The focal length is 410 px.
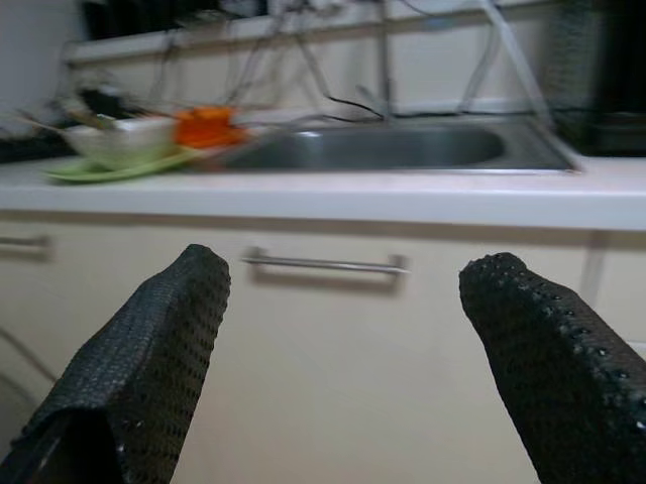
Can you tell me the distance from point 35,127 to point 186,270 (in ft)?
3.937

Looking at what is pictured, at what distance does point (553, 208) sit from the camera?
37.8 centimetres

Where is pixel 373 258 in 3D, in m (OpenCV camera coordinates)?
(0.060, 0.023, 0.468)

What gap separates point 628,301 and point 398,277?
23.1cm

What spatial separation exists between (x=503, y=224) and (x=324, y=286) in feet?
0.718

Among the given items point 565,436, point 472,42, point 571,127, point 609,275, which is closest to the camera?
point 565,436

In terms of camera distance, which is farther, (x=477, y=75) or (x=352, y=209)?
(x=477, y=75)

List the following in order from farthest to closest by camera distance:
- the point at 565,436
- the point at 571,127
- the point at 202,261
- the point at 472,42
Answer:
the point at 472,42 > the point at 571,127 > the point at 202,261 > the point at 565,436

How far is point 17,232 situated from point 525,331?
0.769 metres

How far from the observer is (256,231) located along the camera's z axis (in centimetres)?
49.9

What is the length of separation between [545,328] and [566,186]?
1.252 ft

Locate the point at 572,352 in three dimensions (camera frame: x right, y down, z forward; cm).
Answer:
(4.0, 1.8, 6.3)

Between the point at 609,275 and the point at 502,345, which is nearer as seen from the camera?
the point at 502,345

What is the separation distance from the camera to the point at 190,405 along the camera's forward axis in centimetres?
7.6

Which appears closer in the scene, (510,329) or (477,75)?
(510,329)

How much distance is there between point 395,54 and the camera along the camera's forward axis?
85.3 centimetres

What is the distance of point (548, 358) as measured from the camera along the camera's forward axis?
6.9 centimetres

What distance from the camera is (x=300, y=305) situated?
530 mm

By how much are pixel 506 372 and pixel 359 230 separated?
0.374 m

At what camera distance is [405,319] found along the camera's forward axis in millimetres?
491

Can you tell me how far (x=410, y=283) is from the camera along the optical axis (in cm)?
46.8

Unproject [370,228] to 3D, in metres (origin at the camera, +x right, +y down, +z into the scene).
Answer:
(0.055, -0.012, 0.451)

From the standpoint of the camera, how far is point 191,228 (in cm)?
53.0
